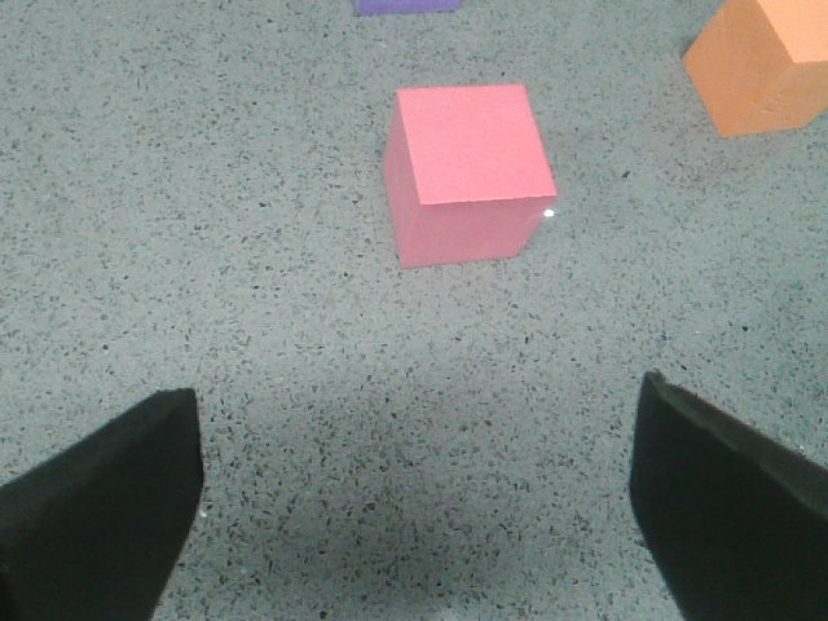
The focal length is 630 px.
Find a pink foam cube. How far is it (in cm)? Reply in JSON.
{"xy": [470, 184], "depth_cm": 26.0}
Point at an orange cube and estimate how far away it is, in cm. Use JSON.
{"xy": [757, 64], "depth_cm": 33.9}
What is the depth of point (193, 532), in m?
0.242
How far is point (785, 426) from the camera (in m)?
0.297
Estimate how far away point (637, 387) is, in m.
0.295
